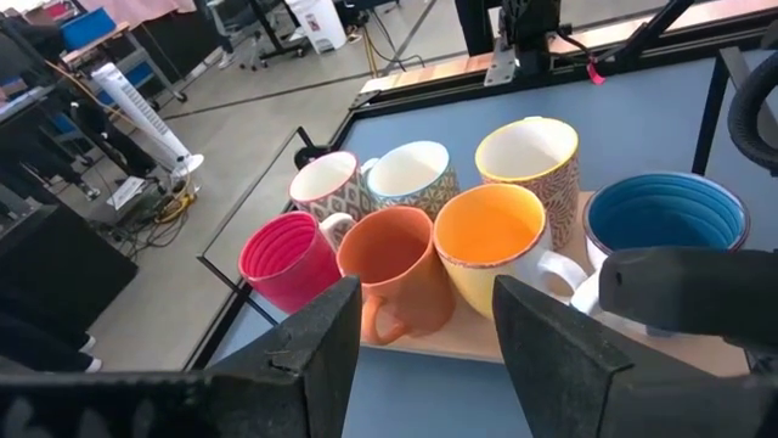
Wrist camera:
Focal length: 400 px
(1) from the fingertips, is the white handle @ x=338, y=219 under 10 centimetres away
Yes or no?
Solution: No
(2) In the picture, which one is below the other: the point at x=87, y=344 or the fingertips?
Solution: In the picture, the point at x=87, y=344 is below the fingertips.
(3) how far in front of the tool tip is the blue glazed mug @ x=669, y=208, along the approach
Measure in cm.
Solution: Looks like 16.1 centimetres.
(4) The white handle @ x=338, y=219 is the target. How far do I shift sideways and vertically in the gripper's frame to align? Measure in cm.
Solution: Aligning the claw with the white handle @ x=338, y=219 in gripper coordinates takes 6.5 centimetres to the left and 7.6 centimetres down.
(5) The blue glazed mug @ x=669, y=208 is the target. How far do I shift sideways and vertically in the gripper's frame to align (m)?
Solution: You'd move 0.180 metres to the right and 0.027 metres down.
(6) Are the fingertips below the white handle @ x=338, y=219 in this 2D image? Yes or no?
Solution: Yes.
